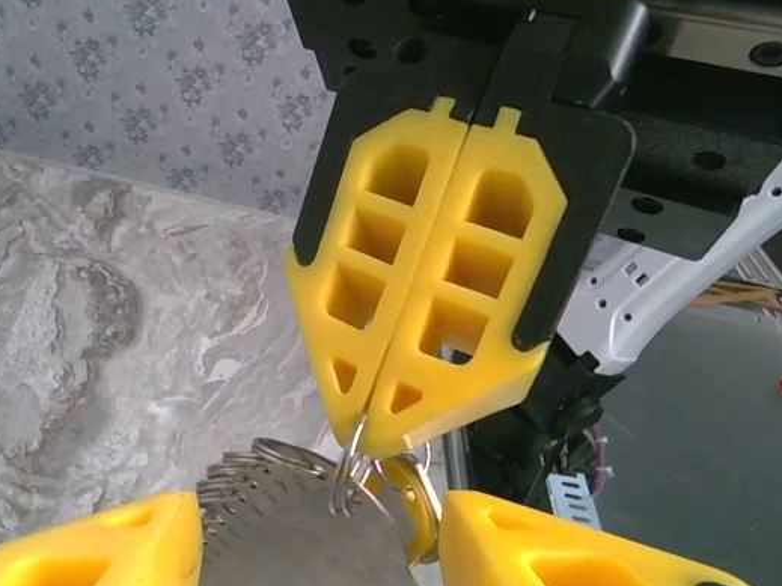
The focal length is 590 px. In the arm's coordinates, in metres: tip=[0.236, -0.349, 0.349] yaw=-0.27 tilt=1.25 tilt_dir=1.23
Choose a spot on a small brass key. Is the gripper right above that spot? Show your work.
Small brass key: at (422, 502)
Going straight down, the gripper lands: below the image
Error right in the image ≈ 0.025 m
Error up in the image ≈ 0.015 m
Image right, in the arm's axes = (cos(yaw), sin(yaw)) = (cos(-0.27), sin(-0.27)) = (0.964, -0.267)
Image up, in the arm's axes = (-sin(yaw), cos(yaw)) = (0.267, 0.964)
Move = error right * image right + error up * image up = 0.025 * (0.964, -0.267) + 0.015 * (0.267, 0.964) = (0.028, 0.008) m
Target = tip + move = (0.236, -0.349) + (0.028, 0.008) = (0.264, -0.341) m
Distance to move = sqrt(0.028^2 + 0.008^2) = 0.029 m
Lined up (within 0.02 m)? 0.029 >= 0.02, so no
